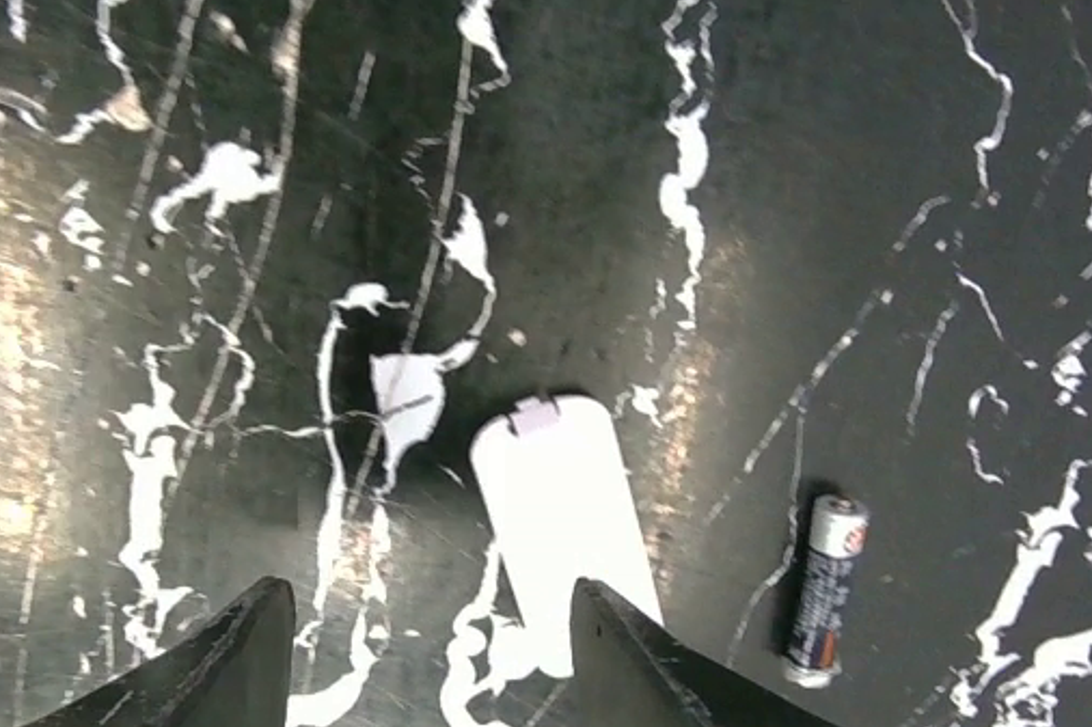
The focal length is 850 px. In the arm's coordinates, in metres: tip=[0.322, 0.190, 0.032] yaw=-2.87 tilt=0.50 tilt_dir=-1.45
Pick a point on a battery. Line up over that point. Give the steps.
Battery: at (840, 516)
Going straight down, the gripper lands at: (426, 547)
Error right in the picture ≈ 0.083 m
Error up in the picture ≈ 0.006 m
Picture right, in the arm's axes = (cos(yaw), sin(yaw)) = (cos(-2.87), sin(-2.87)) = (-0.963, -0.268)
Picture up, in the arm's axes = (-sin(yaw), cos(yaw)) = (0.268, -0.963)
Move = error right × picture right + error up × picture up = 0.083 × (-0.963, -0.268) + 0.006 × (0.268, -0.963) = (-0.078, -0.028) m
Goal = tip + move = (0.322, 0.190) + (-0.078, -0.028) = (0.244, 0.162) m
Length of the move = √((-0.078)² + (-0.028)²) = 0.083 m
Already lined up (within 0.02 m)? 0.083 ≥ 0.02, so no
